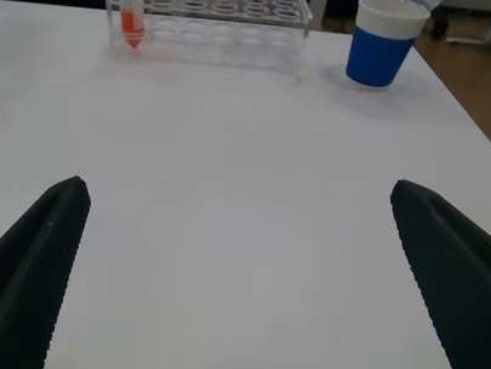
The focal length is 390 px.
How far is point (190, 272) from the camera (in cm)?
26.9
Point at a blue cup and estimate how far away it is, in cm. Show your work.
Pixel: (390, 17)
Endpoints: (354, 36), (411, 47)
Size in the image = sqrt((411 - 354)^2 + (47 - 36)^2) = 58 px
Actual size ≈ 6.4 cm
Distance from the camera = focal length * actual size / size in the image = 390 * 6.4 / 58 = 43.0 cm
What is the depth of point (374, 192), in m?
0.345
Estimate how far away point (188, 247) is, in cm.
28.4
